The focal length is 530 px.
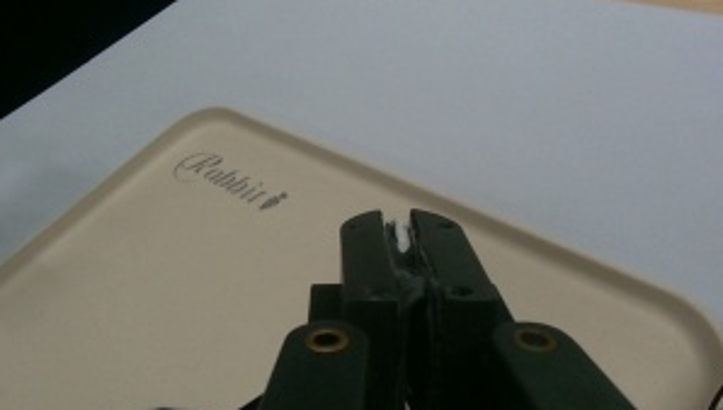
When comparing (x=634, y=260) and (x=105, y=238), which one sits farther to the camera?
(x=105, y=238)

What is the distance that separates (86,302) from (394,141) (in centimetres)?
22.1

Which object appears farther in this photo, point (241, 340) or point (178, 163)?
point (178, 163)

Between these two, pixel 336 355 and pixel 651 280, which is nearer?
pixel 336 355

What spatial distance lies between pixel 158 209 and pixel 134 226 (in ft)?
0.064

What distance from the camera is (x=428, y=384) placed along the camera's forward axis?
8.2cm

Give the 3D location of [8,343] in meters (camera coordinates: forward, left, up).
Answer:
(0.311, 0.215, -0.084)

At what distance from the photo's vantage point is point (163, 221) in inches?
13.78

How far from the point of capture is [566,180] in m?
0.301

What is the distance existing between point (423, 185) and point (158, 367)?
177 millimetres

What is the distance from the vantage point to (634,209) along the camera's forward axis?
0.917 ft

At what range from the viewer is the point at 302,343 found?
7.2 centimetres

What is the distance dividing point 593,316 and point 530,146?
0.394 ft

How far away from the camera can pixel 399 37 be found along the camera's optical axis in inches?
17.18

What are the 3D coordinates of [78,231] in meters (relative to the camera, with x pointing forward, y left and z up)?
(0.363, 0.198, -0.019)

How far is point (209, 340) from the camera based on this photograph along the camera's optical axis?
0.280 metres

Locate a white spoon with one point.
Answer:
(396, 231)

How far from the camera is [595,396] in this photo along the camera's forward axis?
61 millimetres
